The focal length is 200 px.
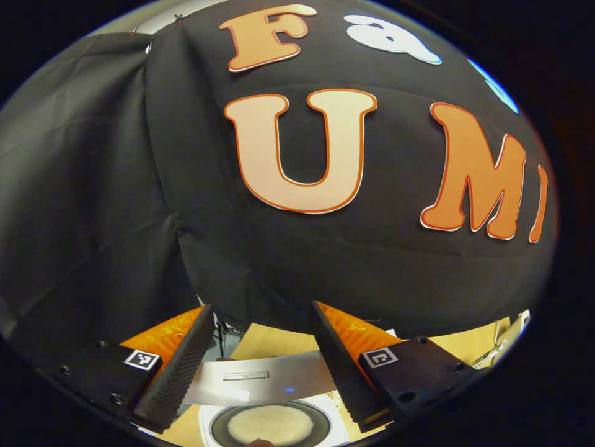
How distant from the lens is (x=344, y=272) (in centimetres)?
46.7

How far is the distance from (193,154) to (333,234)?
0.450m

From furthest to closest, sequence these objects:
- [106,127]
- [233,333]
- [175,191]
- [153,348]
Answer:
[233,333] → [175,191] → [106,127] → [153,348]

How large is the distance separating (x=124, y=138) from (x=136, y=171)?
0.407ft

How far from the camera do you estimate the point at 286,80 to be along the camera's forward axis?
31.9 cm

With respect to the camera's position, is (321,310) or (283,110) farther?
(283,110)

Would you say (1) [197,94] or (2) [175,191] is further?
(2) [175,191]

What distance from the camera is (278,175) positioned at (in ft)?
1.414

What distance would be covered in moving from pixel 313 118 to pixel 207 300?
879 millimetres

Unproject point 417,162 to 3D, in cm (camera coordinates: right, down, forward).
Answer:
(23.4, -12.7, 31.1)

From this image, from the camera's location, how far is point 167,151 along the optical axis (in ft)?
1.539

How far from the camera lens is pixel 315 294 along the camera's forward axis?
1.770ft

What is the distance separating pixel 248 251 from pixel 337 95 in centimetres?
53.2

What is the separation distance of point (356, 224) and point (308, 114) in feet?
0.898

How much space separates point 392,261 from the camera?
410 millimetres

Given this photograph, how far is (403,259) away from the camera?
15.75 inches

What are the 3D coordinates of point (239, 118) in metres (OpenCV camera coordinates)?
(-0.124, -0.284, 0.393)

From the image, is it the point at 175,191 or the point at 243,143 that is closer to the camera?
the point at 243,143

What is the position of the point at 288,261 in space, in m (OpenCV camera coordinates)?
(-0.022, 0.117, 0.526)

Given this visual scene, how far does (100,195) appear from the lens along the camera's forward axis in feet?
1.016

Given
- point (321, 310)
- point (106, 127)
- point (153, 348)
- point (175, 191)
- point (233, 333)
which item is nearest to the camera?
point (153, 348)

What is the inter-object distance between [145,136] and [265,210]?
47.3 centimetres

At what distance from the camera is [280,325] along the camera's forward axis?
0.727m
